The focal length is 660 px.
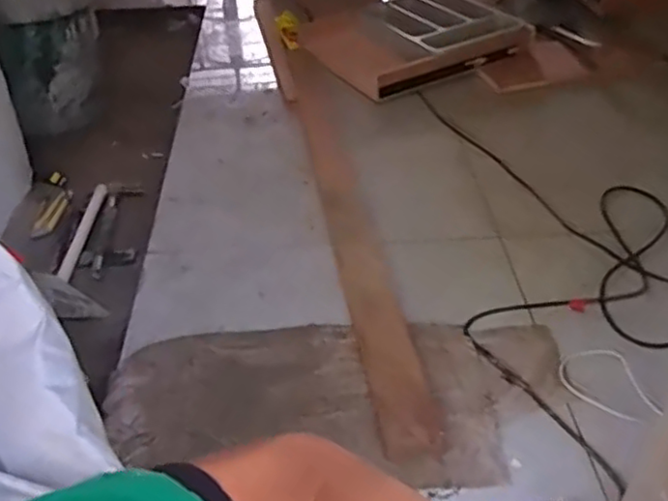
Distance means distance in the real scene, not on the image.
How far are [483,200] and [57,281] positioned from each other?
2.432ft

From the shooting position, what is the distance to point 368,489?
0.261 meters

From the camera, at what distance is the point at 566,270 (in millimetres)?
1045

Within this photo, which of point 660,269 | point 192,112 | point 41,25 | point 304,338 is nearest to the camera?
point 304,338

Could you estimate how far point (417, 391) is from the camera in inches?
33.82

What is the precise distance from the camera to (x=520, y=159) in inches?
51.47

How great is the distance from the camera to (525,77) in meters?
1.519

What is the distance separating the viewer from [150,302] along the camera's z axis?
100.7 centimetres

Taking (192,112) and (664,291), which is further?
(192,112)

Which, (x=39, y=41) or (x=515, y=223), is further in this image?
(x=39, y=41)

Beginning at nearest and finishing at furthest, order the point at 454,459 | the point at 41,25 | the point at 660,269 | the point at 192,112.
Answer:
the point at 454,459
the point at 660,269
the point at 41,25
the point at 192,112

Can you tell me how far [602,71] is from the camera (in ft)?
5.315

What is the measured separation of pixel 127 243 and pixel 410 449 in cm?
65.4

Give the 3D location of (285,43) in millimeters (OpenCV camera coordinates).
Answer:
(-127, -541, 1712)

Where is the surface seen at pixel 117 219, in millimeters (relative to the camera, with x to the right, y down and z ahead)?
(-405, -59, 1213)

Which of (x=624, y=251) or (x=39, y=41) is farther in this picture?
(x=39, y=41)

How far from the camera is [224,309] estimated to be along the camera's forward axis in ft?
3.260

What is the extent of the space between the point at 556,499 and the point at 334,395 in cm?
29.0

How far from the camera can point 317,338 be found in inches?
37.13

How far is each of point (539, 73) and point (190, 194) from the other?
2.879 ft

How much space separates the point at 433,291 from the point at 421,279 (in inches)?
1.11

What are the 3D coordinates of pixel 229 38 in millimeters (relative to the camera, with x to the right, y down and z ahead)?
(-296, -600, 1850)

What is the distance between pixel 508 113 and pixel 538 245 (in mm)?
437
